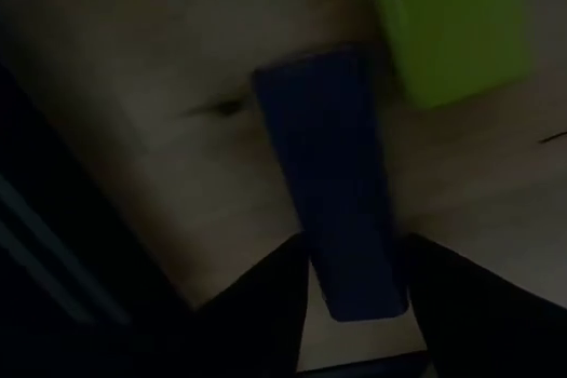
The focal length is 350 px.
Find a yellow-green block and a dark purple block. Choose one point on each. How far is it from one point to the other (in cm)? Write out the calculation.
Yellow-green block: at (451, 38), depth ≈ 6.3 cm
Dark purple block: at (328, 151), depth ≈ 8.1 cm
Difference across the image ≈ 2.9 cm
Depth difference = 8.1 − 6.3 = 1.8 cm
Distance = √(difference across the image² + depth difference²) = √(2.9² + 1.8²) = 3.4 cm
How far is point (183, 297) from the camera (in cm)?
12.8
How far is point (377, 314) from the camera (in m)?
0.10
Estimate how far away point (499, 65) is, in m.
0.06
